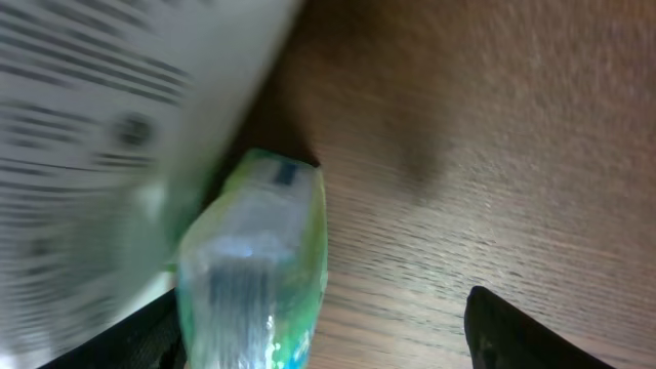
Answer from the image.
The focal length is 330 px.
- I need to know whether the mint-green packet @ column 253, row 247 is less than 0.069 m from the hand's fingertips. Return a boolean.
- True
